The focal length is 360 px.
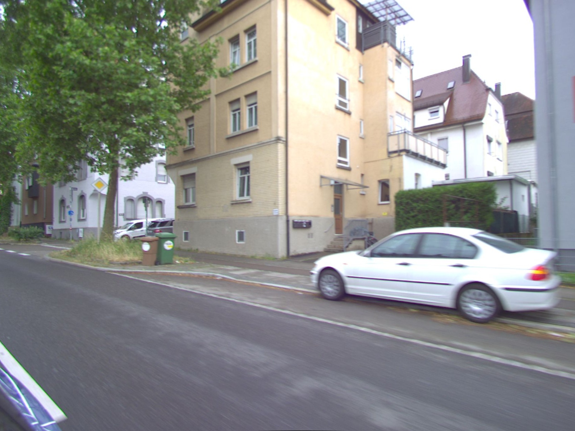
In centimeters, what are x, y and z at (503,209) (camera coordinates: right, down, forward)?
(1024, -27, 1656)

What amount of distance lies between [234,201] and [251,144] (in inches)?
114

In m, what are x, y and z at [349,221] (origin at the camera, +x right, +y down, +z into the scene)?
(3.40, 0.33, 19.49)

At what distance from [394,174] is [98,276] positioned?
15.1 meters

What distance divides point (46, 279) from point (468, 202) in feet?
51.0

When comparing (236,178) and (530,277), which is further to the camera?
(236,178)

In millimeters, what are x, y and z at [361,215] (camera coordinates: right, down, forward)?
(4320, 2, 20656)

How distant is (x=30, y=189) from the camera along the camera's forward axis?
43.2 m

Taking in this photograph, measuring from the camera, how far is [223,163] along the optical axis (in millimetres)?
18595

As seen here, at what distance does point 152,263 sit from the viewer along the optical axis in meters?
11.9

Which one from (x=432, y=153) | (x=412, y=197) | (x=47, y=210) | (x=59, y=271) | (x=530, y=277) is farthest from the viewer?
(x=47, y=210)

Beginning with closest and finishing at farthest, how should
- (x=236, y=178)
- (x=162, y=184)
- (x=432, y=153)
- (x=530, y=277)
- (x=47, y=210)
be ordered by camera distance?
(x=530, y=277) → (x=236, y=178) → (x=432, y=153) → (x=162, y=184) → (x=47, y=210)

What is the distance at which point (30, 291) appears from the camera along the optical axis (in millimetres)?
8139

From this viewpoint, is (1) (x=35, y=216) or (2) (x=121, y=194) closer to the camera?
(2) (x=121, y=194)

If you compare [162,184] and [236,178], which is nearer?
[236,178]

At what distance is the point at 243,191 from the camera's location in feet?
67.4

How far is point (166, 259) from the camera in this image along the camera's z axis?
40.3ft

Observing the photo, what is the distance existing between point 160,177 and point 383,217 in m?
28.2

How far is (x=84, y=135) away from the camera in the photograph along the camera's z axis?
1755 centimetres

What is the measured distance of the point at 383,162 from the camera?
2011cm

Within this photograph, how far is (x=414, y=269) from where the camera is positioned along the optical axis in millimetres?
5905

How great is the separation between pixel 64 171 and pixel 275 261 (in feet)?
45.8

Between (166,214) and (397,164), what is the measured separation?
24.2 m
